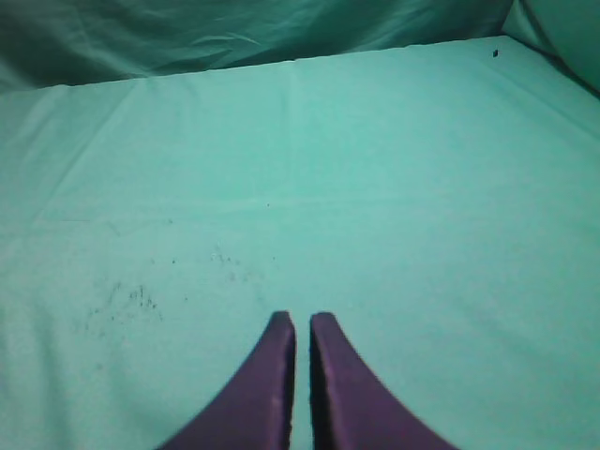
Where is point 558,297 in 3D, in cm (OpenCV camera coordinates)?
(14.7, 5.2, 26.7)

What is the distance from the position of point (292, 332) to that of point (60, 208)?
38.6cm

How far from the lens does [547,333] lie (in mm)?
250

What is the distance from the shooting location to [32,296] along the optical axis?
0.330 m

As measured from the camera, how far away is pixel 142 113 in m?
0.562

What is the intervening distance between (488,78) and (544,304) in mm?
310

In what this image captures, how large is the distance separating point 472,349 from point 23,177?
455 millimetres

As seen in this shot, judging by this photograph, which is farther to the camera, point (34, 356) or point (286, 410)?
point (34, 356)

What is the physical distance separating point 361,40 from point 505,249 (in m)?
0.421

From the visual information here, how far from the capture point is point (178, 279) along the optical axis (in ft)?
1.062

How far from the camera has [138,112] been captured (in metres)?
0.566

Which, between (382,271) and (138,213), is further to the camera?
(138,213)

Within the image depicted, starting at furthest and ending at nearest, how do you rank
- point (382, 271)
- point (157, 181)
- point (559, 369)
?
1. point (157, 181)
2. point (382, 271)
3. point (559, 369)

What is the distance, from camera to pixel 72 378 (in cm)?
26.9

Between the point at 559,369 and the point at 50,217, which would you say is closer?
the point at 559,369

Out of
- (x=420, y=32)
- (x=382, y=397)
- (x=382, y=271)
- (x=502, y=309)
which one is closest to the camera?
(x=382, y=397)

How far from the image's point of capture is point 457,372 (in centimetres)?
24.0

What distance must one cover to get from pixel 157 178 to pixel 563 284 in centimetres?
34.3

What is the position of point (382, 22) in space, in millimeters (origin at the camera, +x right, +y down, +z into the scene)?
(107, -247, 617)

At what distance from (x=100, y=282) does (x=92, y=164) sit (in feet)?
0.625

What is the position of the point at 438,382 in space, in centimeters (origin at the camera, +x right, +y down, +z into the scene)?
(7.0, 9.0, 23.7)

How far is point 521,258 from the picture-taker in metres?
0.294

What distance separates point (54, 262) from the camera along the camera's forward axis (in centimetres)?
35.9
